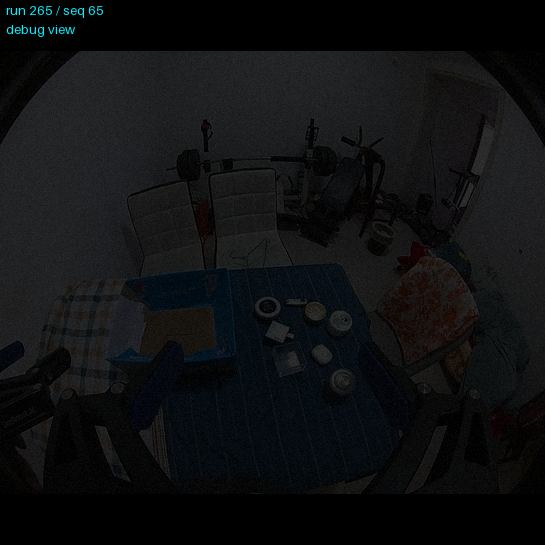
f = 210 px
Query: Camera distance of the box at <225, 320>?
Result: 0.52 m
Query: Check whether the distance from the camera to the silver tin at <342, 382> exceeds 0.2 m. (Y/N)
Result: Y
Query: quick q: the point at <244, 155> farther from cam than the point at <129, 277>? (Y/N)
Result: Y
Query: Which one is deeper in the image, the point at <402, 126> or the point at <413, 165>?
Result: the point at <413, 165>
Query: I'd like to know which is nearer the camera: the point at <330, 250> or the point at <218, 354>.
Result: the point at <218, 354>
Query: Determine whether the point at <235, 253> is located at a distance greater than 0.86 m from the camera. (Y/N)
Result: Y
